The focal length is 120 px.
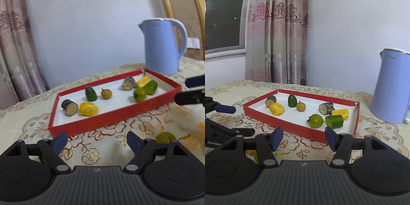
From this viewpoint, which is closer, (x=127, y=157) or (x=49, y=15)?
(x=127, y=157)

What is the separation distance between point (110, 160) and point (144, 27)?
47.0 centimetres

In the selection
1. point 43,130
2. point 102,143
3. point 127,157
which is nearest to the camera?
point 127,157

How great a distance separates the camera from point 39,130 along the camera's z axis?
0.861ft

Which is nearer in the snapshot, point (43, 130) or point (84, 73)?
point (43, 130)

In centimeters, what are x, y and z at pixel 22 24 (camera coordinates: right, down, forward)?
(-69.0, -69.1, 67.9)

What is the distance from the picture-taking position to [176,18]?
614 millimetres

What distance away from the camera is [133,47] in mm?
980

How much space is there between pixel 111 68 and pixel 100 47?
231 mm

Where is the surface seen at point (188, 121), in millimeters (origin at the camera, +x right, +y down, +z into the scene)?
(174, 37, 189)

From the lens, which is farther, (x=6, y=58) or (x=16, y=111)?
(x=6, y=58)

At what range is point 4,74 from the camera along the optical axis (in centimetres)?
59.3

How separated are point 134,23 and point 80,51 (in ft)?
1.852

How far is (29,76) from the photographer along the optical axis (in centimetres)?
83.0

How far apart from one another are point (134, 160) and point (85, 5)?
3.875 ft

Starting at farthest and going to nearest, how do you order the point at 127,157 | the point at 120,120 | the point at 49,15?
the point at 49,15 > the point at 120,120 > the point at 127,157

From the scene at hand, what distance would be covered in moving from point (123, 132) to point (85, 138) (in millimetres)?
72

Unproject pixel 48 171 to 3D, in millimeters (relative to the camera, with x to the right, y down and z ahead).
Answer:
(-30, 39, 54)

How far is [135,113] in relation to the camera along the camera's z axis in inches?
9.15

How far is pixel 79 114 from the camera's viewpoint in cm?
28.8

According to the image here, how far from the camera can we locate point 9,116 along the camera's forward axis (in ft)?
1.195

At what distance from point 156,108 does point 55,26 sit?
45.42 inches

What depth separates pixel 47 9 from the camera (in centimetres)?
80.4
